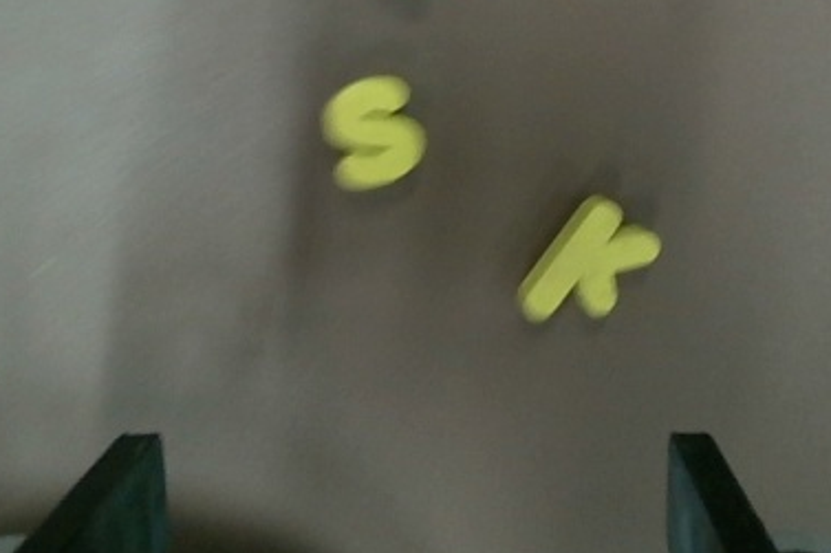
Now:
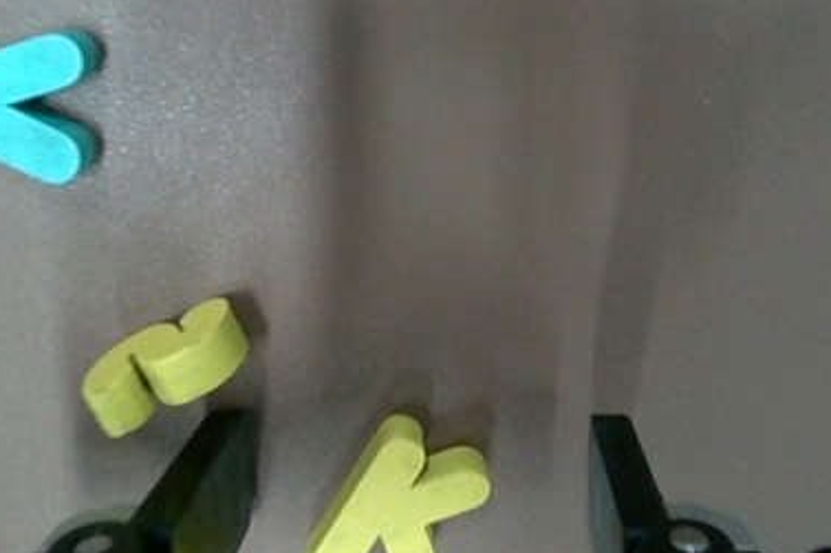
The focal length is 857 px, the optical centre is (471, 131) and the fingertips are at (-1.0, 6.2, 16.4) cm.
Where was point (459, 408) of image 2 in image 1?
[636, 197]
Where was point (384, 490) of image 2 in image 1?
[589, 242]
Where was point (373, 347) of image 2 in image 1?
[588, 141]
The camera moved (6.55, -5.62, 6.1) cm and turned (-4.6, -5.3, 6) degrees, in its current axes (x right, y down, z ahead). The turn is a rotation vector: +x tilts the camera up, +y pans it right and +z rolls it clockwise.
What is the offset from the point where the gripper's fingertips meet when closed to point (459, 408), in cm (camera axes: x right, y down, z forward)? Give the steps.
In image 1: (636, 197)
Lens distortion: small
Without the rotation = (636, 197) rotated by (4.6, 5.3, -6) degrees = (722, 107)
Disparity in y = 107 − 408 = -301 px
Pixels from centre = 107 − 131 = -24 px
Depth = (focal length × move down − pixels from centre × move ahead) / disparity = (857 × (-5.62) − (-24) × 6.1) / (-301) = (-4816.34 − (-146.4)) / (-301) = -4669.94 / (-301) = 15.5 cm
Right of the camera = (x − centre x) × depth / focal length = (459 − 471) × 15.5 / 857 = -0.2 cm
Down from the camera = (y − centre y) × depth / focal length = (408 − 131) × 15.5 / 857 = 5.0 cm
Offset = (right, down, depth) − fingertips = (-0.2, 5.0, 15.5) − (-1.0, 6.2, 16.4) = (0.8, -1.2, -0.9) cm
Would the fingertips close on that exact spot? maybe
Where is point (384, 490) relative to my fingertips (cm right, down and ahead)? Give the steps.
In image 1: (589, 242)
Lens distortion: small
Without the rotation = (589, 242) rotated by (4.6, 5.3, -6) degrees = (677, 157)
Disparity in y = 157 − 490 = -333 px
Pixels from centre = 157 − 131 = 26 px
Depth = (focal length × move down − pixels from centre × move ahead) / disparity = (857 × (-5.62) − 26 × 6.1) / (-333) = (-4816.34 − 158.6) / (-333) = -4974.94 / (-333) = 14.9 cm
Right of the camera = (x − centre x) × depth / focal length = (384 − 471) × 14.9 / 857 = -1.5 cm
Down from the camera = (y − centre y) × depth / focal length = (490 − 131) × 14.9 / 857 = 6.2 cm
Offset = (right, down, depth) − fingertips = (-1.5, 6.2, 14.9) − (-1.0, 6.2, 16.4) = (-0.5, 0.0, -1.5) cm
Would the fingertips close on that exact spot? yes
